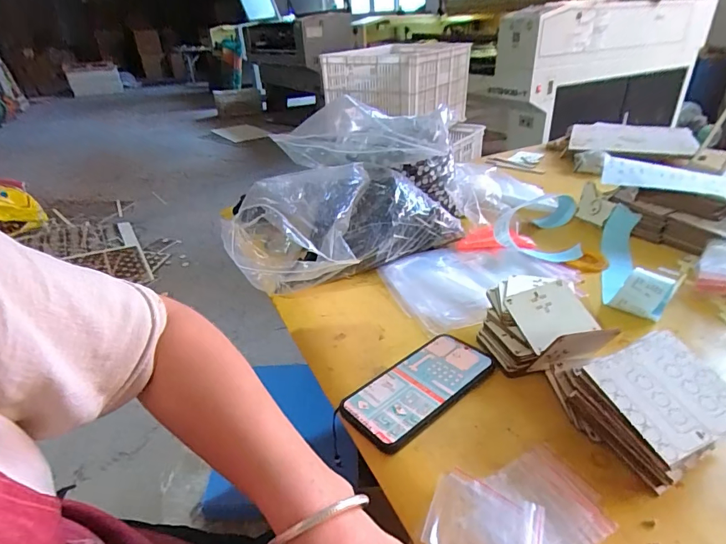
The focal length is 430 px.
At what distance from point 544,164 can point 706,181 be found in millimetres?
449

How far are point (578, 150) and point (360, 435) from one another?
100.0 centimetres

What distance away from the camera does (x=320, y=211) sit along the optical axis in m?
0.59

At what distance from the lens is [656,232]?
0.71 meters

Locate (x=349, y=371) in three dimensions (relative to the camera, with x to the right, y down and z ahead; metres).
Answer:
(-0.015, 0.112, 0.484)

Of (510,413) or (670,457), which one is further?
(510,413)

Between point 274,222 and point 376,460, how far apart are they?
0.30 meters

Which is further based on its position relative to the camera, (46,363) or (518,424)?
(518,424)

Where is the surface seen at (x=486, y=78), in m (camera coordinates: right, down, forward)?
(0.714, -1.119, 2.497)

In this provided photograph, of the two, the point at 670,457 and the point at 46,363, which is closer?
the point at 46,363

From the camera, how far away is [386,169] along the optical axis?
0.70 meters

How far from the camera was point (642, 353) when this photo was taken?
1.241 ft

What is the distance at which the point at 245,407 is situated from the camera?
317 mm

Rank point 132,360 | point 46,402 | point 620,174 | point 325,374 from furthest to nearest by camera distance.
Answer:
point 620,174 → point 325,374 → point 132,360 → point 46,402

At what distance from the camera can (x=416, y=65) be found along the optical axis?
1.55 metres

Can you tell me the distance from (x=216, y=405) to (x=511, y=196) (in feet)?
2.29

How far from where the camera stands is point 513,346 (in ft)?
1.52

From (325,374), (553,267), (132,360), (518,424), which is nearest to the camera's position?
(132,360)

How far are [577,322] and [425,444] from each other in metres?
0.22

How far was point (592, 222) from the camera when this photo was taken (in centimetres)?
76.2

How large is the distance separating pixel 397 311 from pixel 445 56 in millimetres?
1513

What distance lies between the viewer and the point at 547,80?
2.23 meters

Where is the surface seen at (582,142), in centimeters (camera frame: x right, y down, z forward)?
(57.7, -34.3, 114.0)
